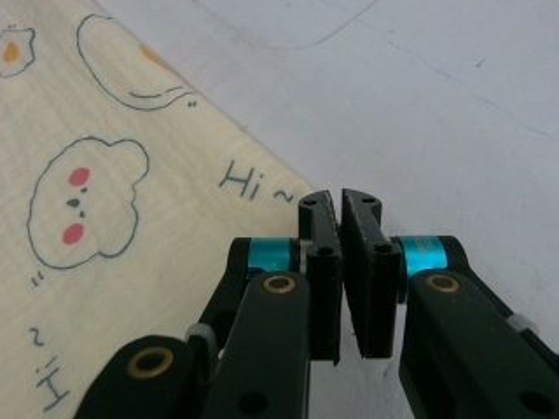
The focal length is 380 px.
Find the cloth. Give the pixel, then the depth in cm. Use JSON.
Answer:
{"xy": [58, 191], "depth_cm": 15.3}

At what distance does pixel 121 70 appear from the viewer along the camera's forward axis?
175 mm

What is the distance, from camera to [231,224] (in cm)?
13.4

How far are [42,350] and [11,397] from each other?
0.052ft

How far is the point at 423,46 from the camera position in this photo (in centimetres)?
15.1

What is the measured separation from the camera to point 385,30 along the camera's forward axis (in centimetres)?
15.7

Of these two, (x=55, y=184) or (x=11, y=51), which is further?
(x=11, y=51)

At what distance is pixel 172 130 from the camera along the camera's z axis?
0.511 ft

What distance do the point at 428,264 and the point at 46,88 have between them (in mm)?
184

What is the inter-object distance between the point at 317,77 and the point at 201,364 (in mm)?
124

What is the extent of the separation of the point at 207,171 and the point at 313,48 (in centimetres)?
7.0

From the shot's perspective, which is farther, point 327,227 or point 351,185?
point 351,185

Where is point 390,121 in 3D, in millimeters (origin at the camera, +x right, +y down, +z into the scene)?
(41, -33, 140)

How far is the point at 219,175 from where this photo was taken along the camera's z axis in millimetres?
143

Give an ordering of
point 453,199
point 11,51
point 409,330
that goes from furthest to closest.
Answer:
point 11,51 → point 453,199 → point 409,330

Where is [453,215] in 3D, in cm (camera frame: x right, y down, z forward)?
(5.7, 0.2, 12.2)

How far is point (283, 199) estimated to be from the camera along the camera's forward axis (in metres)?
0.135

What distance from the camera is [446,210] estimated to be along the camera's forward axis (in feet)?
0.403
